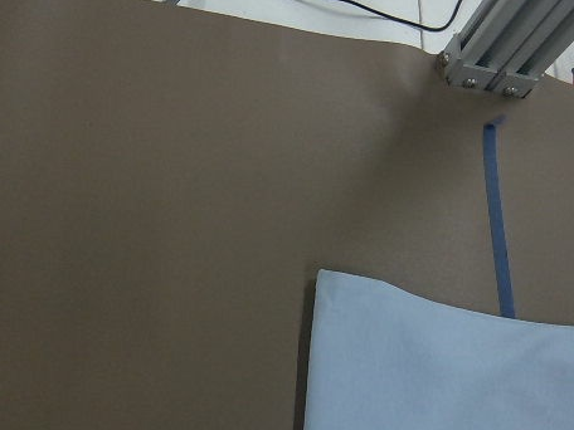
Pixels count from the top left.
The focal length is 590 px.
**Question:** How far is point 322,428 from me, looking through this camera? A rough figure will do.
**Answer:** 32 cm

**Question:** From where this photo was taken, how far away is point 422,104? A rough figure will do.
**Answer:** 44 cm

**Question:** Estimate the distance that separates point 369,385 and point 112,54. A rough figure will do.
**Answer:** 27 cm

